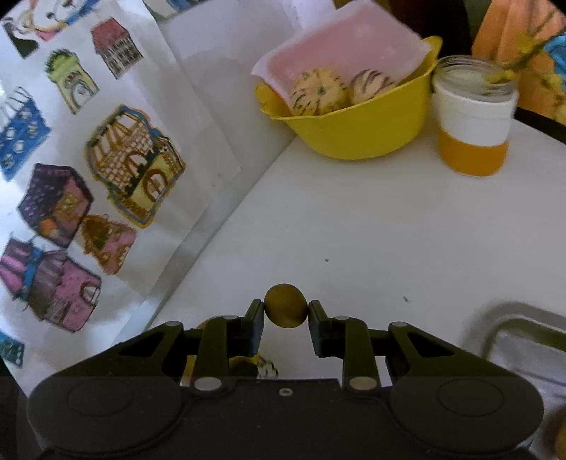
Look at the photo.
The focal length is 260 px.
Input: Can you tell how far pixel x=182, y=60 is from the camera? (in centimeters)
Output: 20.8 cm.
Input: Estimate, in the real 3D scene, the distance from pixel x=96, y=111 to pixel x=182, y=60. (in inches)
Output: 4.1 in.
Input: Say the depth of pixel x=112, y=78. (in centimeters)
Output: 16.3 cm.
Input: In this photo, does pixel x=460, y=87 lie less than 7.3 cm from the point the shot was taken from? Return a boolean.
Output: False
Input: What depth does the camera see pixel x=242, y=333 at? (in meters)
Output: 0.103 m.
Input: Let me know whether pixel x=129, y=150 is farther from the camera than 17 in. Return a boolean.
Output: False
